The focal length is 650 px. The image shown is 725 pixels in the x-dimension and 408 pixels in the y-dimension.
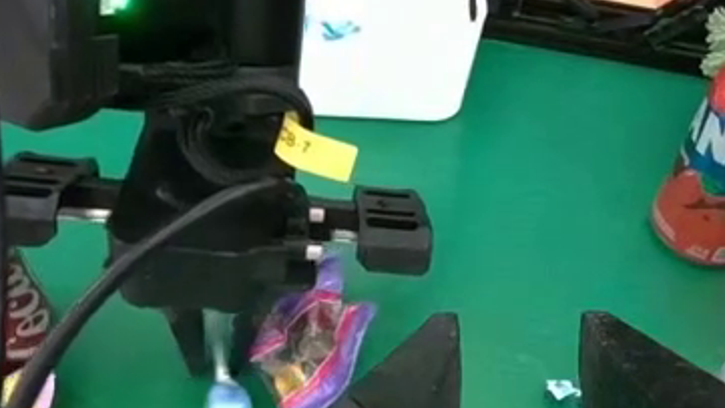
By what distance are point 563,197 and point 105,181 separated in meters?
0.275

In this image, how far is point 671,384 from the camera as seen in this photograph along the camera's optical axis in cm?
7.2

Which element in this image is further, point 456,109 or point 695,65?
point 695,65

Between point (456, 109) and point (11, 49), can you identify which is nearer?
point (11, 49)

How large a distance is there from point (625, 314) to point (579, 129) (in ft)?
0.554

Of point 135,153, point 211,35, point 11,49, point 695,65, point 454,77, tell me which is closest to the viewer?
point 11,49

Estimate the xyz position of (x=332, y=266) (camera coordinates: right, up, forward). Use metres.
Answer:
(-0.015, -0.034, 0.359)

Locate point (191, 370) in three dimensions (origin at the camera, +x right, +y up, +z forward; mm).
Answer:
(-81, -81, 321)

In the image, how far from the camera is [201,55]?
215mm

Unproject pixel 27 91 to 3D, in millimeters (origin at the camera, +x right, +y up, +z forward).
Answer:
(-84, 28, 176)

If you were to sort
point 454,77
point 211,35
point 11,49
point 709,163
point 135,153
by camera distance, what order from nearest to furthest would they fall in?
point 11,49
point 211,35
point 135,153
point 709,163
point 454,77

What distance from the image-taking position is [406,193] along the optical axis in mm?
306

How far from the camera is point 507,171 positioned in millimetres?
438

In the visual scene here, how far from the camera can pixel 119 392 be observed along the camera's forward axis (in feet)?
1.050

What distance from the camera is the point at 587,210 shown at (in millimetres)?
413

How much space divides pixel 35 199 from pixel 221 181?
0.082 m

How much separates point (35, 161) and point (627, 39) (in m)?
0.453

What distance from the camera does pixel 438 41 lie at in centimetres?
44.1

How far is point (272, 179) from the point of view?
0.236 m

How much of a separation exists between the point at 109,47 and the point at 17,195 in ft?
0.361

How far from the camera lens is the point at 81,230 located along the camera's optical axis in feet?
1.294

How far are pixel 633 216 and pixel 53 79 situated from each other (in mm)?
350

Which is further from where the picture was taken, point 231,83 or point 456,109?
point 456,109
